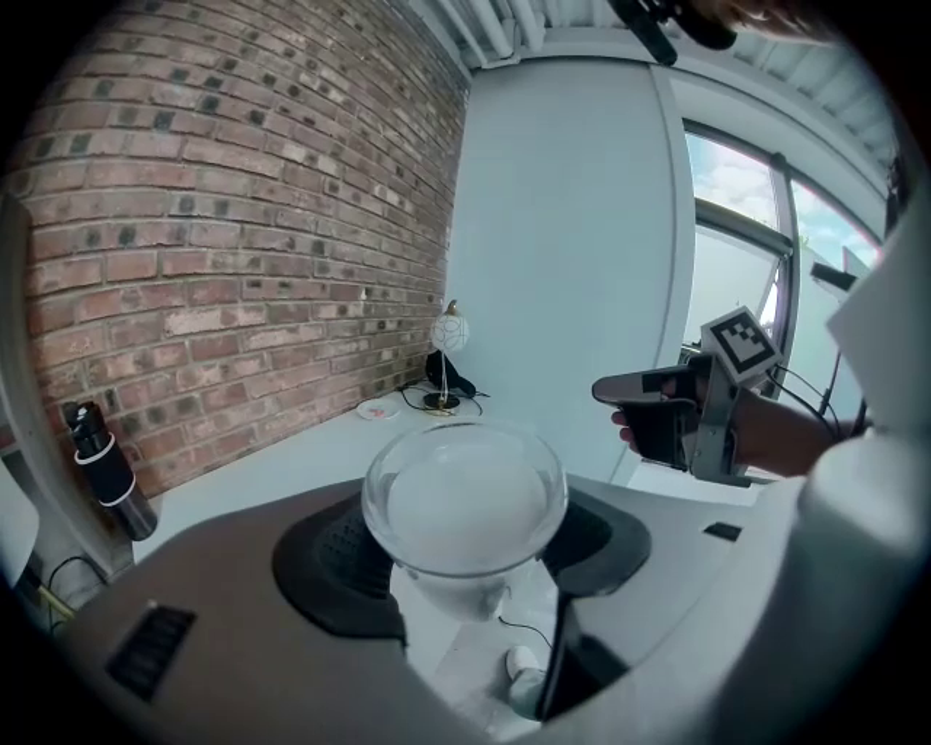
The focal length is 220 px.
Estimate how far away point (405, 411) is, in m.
0.78
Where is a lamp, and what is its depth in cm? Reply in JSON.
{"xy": [451, 329], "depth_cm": 65.6}
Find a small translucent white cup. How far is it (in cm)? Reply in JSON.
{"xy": [463, 501], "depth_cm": 7.7}
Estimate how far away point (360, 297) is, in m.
0.66
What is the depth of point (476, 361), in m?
1.12
